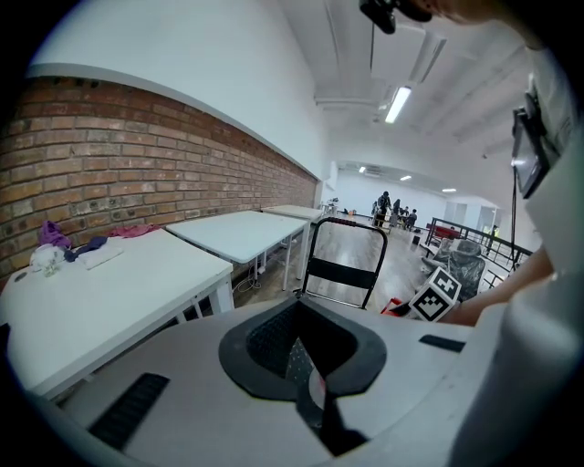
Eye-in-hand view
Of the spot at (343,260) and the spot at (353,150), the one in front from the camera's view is the spot at (343,260).
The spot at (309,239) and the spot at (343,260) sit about 1.01 meters from each other.
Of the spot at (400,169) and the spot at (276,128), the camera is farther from the spot at (400,169).
